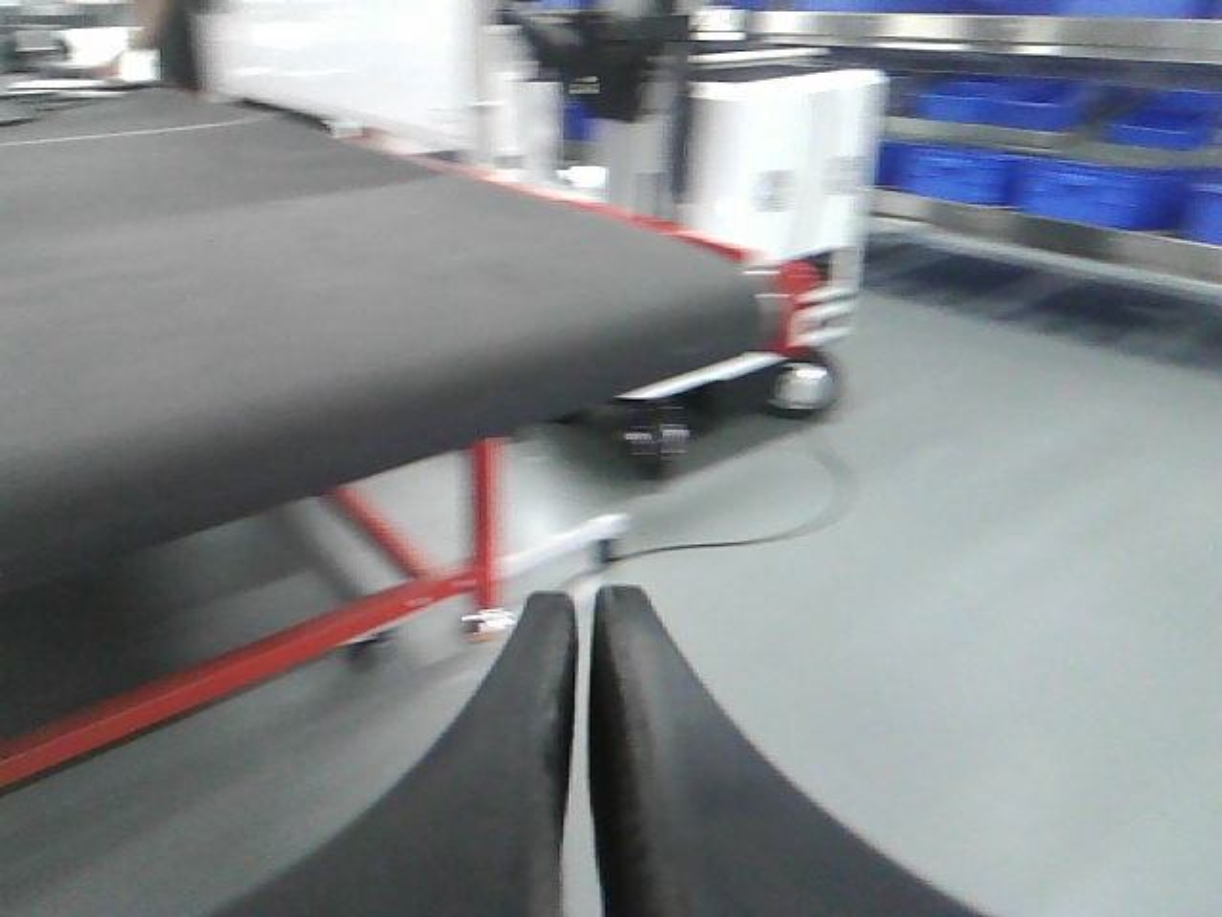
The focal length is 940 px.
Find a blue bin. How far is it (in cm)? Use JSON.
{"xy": [1079, 191], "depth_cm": 277.1}
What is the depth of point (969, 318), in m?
3.150
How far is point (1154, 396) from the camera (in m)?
2.533
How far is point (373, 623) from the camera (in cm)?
154.3
